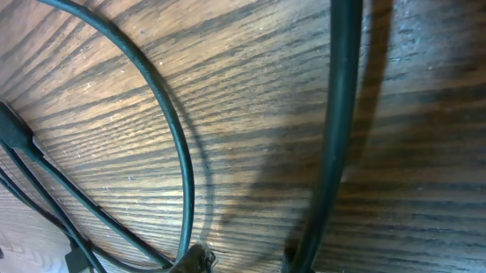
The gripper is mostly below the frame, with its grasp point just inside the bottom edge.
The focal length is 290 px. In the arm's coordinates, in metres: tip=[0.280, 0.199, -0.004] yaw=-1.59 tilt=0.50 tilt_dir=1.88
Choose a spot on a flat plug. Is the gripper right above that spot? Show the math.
Flat plug: at (80, 268)
Where the gripper would land: (260, 243)
Offset right in the picture: about -0.139 m
Offset up in the picture: about -0.100 m
Picture right, in the arm's axes = (cos(yaw), sin(yaw)) = (cos(-1.59), sin(-1.59)) = (-0.019, -1.000)
Picture up, in the arm's axes = (-sin(yaw), cos(yaw)) = (1.000, -0.019)
Move = offset right * picture right + offset up * picture up = -0.139 * (-0.019, -1.000) + (-0.100) * (1.000, -0.019) = (-0.097, 0.141) m
Goal = tip + move = (0.280, 0.199) + (-0.097, 0.141) = (0.183, 0.340) m
Length of the move = sqrt((-0.097)^2 + 0.141^2) = 0.171 m
Lined up (within 0.02 m)? 0.171 >= 0.02, so no
